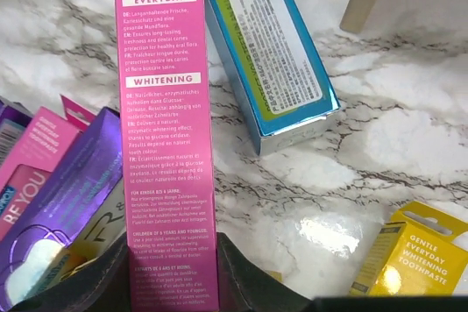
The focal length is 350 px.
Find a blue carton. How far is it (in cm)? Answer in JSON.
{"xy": [280, 81], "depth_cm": 20.0}
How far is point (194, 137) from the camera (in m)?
0.12
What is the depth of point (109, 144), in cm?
20.8
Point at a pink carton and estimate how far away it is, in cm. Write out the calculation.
Pixel: (161, 24)
Endpoints: (124, 151), (211, 147)
Apparent size = sqrt((211 - 124)^2 + (151 - 147)^2) = 87 px
True size: about 3.1 cm
Depth = focal length * true size / apparent size = 350 * 3.1 / 87 = 12.5 cm
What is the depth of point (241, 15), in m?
0.21
